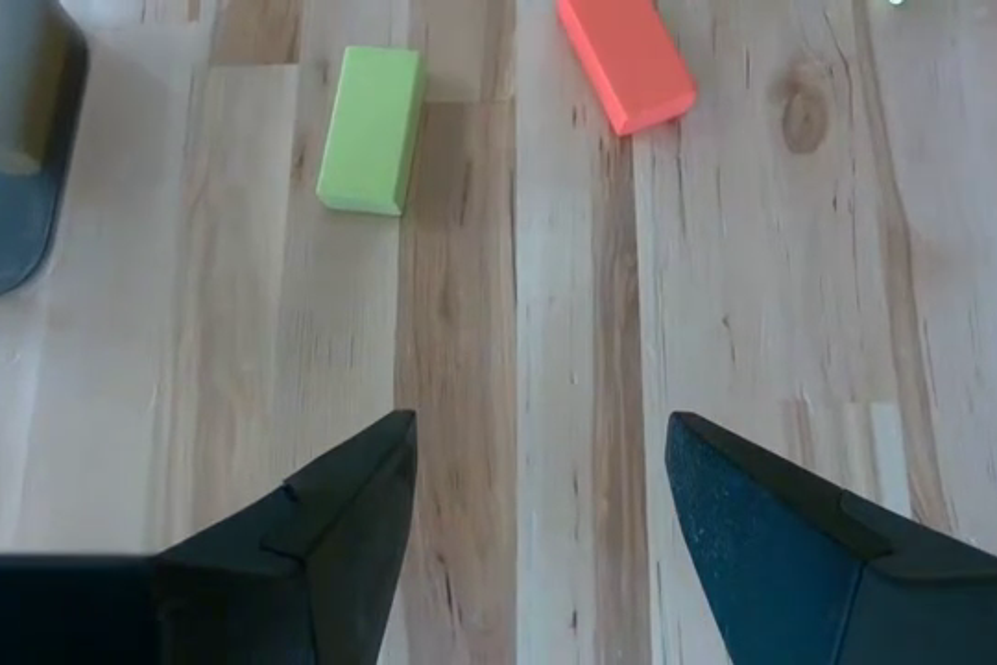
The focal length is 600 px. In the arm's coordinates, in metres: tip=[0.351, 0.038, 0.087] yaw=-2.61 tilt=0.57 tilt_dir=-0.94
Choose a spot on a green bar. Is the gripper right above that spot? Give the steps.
Green bar: at (370, 152)
Spot straight below the gripper: (547, 455)
Error right in the picture ≈ -0.062 m
Error up in the picture ≈ 0.107 m
Picture right, in the arm's axes = (cos(yaw), sin(yaw)) = (cos(-2.61), sin(-2.61)) = (-0.862, -0.507)
Picture up, in the arm's axes = (-sin(yaw), cos(yaw)) = (0.507, -0.862)
Move = error right · picture right + error up · picture up = -0.062 · (-0.862, -0.507) + 0.107 · (0.507, -0.862) = (0.108, -0.061) m
Target = tip + move = (0.351, 0.038) + (0.108, -0.061) = (0.459, -0.023) m
Distance to move = √(0.108² + (-0.061)²) = 0.124 m
Lined up (within 0.02 m)? 0.124 ≥ 0.02, so no
